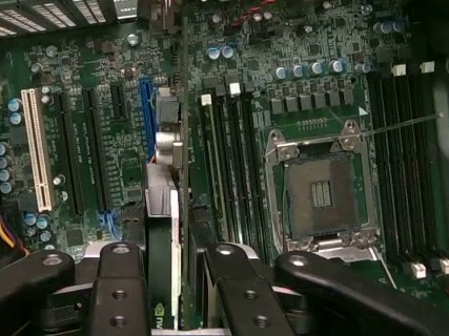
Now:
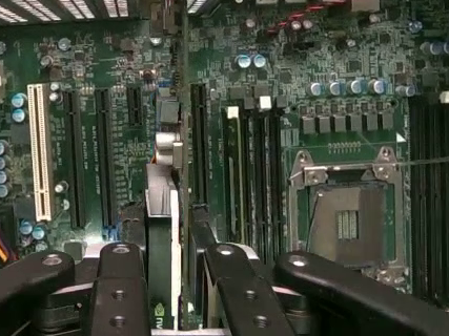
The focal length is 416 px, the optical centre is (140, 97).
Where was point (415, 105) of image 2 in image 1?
[372, 80]
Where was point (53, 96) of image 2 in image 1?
[44, 98]
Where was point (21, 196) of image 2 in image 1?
[24, 192]
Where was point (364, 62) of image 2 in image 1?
[323, 45]
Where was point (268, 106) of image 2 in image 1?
[238, 91]
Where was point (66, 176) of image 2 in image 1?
[63, 170]
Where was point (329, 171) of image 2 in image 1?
[300, 146]
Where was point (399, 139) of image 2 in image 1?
[361, 112]
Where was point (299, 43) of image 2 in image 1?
[262, 33]
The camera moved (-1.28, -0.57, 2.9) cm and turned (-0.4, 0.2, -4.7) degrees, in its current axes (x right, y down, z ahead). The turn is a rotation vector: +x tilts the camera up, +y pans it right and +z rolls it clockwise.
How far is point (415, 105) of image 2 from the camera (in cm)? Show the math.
Match in image 1: (372, 80)
Lens distortion: small
With the camera's turn undone = (372, 80) rotated by (0.4, -0.2, 4.7) degrees = (371, 96)
Parallax in x = 371 - 415 = -44 px
Pixels from centre = 371 - 140 = 231 px
Depth = (focal length · move right - pixels from centre · move ahead) / parallax = (416 · (-1.28) - 231 · 2.9) / (-44) = (-532.48 - 669.9) / (-44) = -1202.38 / (-44) = 27.3 cm
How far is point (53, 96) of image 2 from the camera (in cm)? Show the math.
Match in image 1: (44, 98)
Lens distortion: small
With the camera's turn undone = (44, 98) rotated by (0.4, -0.2, 4.7) degrees = (43, 87)
Parallax in x = 43 - 53 = -10 px
Pixels from centre = 43 - 140 = -97 px
Depth = (focal length · move right - pixels from centre · move ahead) / parallax = (416 · (-1.28) - (-97) · 2.9) / (-10) = (-532.48 - (-281.3)) / (-10) = -251.18 / (-10) = 25.1 cm
